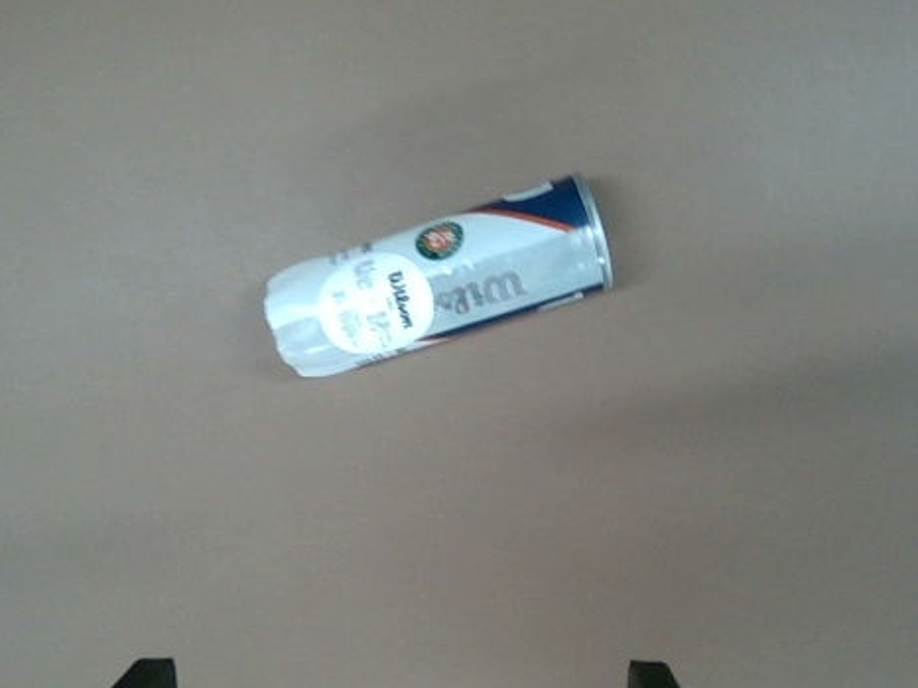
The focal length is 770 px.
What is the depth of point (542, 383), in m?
0.536
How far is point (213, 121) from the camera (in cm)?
51.1
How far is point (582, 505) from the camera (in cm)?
55.3
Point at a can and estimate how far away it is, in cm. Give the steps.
Position in the image: (509, 259)
Edge pixels: (274, 332), (601, 228)
Span in the image = sqrt((601 - 274)**2 + (332 - 228)**2) = 343 px
Real span ~ 20.7 cm
Depth = focal length * real span / span in the image = 770 * 20.7 / 343 = 46.5 cm
